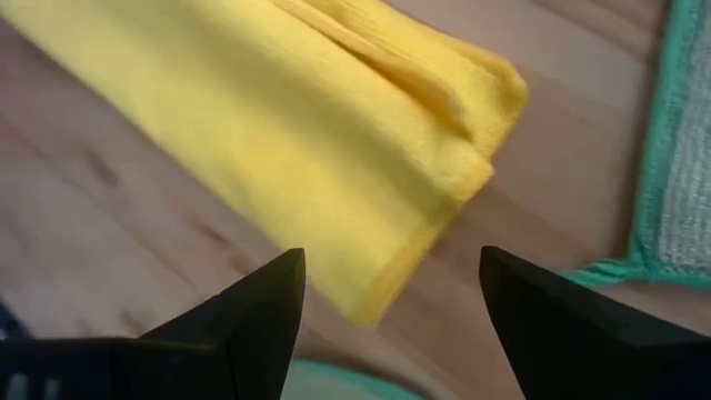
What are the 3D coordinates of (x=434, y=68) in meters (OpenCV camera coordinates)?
(0.024, -0.043, 0.115)

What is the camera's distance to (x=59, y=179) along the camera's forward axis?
0.262 m

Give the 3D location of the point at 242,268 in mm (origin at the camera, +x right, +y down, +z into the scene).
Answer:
(-63, 36, 191)

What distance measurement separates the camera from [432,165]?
118mm

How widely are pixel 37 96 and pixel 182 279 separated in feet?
0.555

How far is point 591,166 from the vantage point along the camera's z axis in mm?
107

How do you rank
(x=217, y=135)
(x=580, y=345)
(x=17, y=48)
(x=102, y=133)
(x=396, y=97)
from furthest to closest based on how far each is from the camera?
(x=17, y=48), (x=102, y=133), (x=217, y=135), (x=396, y=97), (x=580, y=345)

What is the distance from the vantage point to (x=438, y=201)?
0.404ft

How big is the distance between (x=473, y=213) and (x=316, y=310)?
91 mm

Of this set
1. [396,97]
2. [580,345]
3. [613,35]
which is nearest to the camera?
[580,345]

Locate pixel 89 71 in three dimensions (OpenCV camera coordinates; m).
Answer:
(-0.149, -0.071, 0.195)

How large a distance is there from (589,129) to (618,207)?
2.5cm

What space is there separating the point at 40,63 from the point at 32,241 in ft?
0.543

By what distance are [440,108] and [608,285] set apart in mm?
76

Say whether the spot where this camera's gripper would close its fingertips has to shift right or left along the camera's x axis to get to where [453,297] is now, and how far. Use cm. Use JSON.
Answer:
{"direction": "right", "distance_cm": 2.5}

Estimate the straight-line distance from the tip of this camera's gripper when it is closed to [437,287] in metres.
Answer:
0.039

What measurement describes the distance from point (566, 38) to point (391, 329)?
12.4 cm

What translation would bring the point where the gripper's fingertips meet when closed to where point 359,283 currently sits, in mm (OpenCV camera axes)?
(-11, 13, 29)

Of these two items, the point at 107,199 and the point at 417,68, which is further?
the point at 107,199

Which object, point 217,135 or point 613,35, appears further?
point 217,135

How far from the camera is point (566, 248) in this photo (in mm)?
115

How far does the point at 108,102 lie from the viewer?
0.212 metres

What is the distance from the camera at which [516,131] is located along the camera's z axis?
0.114m

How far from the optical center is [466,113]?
4.44 inches

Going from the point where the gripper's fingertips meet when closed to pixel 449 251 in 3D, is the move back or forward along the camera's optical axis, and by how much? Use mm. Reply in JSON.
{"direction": "forward", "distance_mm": 25}

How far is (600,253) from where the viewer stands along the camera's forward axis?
0.111 m

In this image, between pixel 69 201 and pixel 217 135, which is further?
pixel 69 201
